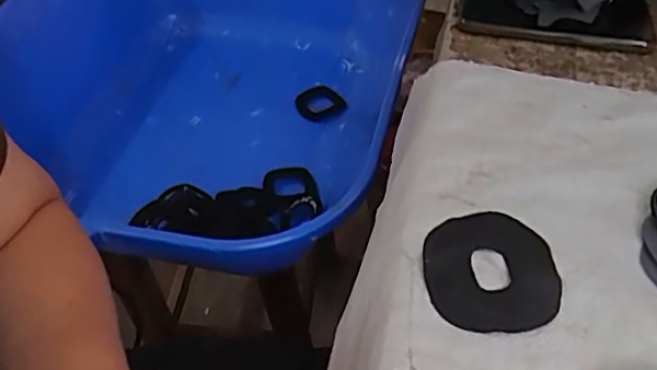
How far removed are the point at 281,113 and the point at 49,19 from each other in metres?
0.349

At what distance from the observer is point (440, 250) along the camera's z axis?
37.4 cm

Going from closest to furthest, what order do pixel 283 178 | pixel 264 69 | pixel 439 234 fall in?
1. pixel 439 234
2. pixel 283 178
3. pixel 264 69

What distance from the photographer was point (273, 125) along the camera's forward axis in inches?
33.31

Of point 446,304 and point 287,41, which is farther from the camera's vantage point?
point 287,41

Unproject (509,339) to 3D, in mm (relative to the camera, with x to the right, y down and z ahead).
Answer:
(99, 85, 339)

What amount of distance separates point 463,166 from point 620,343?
147mm

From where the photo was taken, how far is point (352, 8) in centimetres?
91.8

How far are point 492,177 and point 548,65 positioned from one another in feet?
0.496

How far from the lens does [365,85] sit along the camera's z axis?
0.876m

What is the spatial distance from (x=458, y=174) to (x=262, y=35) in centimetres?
61.9

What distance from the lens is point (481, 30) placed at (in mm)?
537

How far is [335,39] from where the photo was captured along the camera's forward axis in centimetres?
93.3

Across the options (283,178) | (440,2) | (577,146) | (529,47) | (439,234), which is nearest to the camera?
(439,234)

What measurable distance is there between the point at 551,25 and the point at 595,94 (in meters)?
0.081

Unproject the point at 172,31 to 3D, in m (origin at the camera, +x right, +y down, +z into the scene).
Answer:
(-0.246, -0.243, 0.979)

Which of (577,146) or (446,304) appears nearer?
(446,304)

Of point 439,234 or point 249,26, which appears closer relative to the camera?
point 439,234

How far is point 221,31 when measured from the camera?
3.197 feet

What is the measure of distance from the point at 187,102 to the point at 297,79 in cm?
16.2

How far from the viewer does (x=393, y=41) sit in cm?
86.0

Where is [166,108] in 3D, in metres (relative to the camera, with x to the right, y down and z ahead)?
(-0.232, -0.109, 0.892)

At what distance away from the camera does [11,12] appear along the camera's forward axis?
0.845m
